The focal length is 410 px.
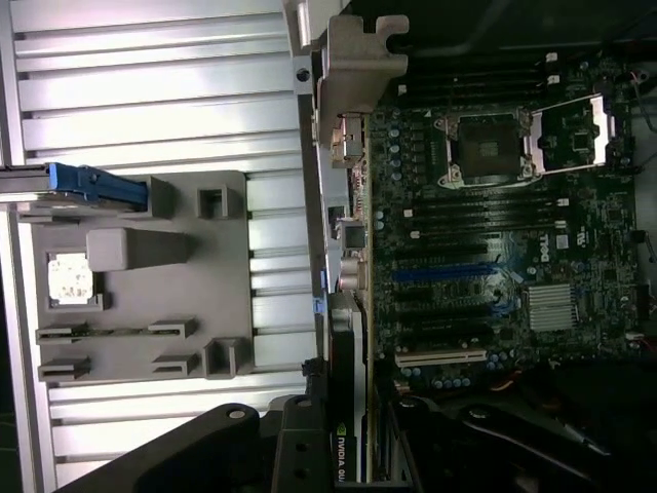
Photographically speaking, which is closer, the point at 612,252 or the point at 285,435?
the point at 285,435

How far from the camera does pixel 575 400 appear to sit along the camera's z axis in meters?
0.315

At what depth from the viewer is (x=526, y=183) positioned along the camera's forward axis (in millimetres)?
391

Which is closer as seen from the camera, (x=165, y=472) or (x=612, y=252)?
(x=165, y=472)

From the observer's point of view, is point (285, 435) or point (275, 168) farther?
point (275, 168)

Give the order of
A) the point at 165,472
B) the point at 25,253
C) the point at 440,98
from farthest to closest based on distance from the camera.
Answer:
the point at 25,253 → the point at 440,98 → the point at 165,472

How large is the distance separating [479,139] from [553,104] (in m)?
0.081

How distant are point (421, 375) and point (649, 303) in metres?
0.237

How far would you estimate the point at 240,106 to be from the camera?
409mm

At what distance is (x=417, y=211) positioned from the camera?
15.34 inches

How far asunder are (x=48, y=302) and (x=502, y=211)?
17.89 inches

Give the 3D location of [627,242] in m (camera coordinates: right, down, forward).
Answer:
(0.296, -0.009, 0.395)

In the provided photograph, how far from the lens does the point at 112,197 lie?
313 mm

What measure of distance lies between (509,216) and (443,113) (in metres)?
0.118

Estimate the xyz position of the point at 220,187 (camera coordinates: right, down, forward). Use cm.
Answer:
(-9.8, -5.8, 36.8)

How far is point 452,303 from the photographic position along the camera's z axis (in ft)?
1.296

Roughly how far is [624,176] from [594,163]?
0.260ft

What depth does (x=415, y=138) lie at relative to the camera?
1.261 ft

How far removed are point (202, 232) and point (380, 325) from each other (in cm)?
20.0

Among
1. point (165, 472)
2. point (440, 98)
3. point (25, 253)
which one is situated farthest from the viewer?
point (25, 253)

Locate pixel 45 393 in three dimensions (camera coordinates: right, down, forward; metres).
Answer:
(-0.296, 0.149, 0.419)

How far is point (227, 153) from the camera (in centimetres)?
41.1

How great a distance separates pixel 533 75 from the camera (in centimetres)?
38.5
